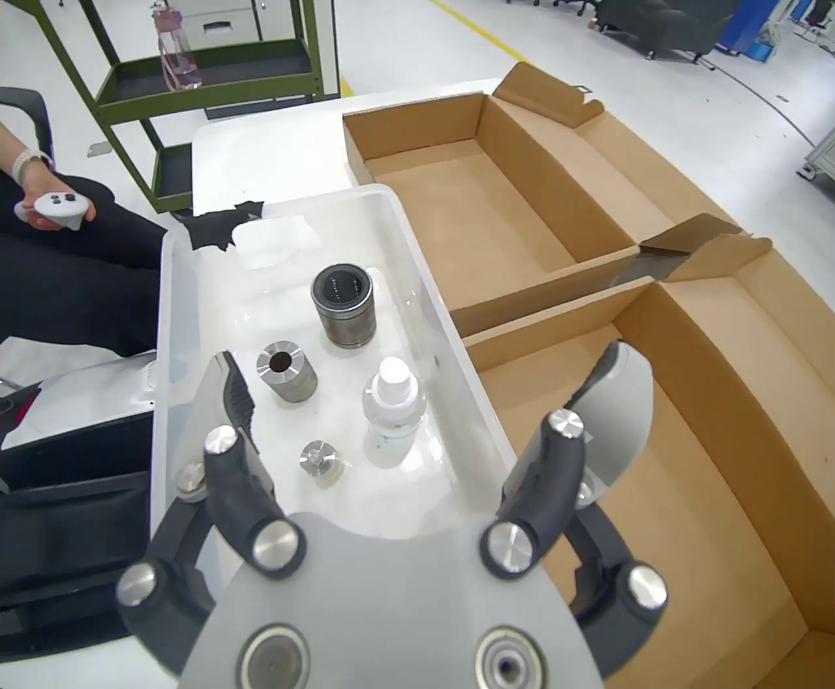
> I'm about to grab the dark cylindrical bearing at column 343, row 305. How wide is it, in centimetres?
The real width of the dark cylindrical bearing at column 343, row 305 is roughly 4.8 centimetres.
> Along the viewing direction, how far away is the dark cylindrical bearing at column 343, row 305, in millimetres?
Along the camera's viewing axis, the dark cylindrical bearing at column 343, row 305 is 251 millimetres out.
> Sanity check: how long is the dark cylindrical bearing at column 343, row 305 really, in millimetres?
The longest measurement of the dark cylindrical bearing at column 343, row 305 is around 80 millimetres.
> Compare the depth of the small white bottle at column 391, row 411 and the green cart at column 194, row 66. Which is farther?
Of the small white bottle at column 391, row 411 and the green cart at column 194, row 66, the one farther from the camera is the green cart.
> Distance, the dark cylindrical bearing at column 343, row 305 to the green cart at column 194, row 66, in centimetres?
Measured point to point, the dark cylindrical bearing at column 343, row 305 and the green cart at column 194, row 66 are 118.5 centimetres apart.
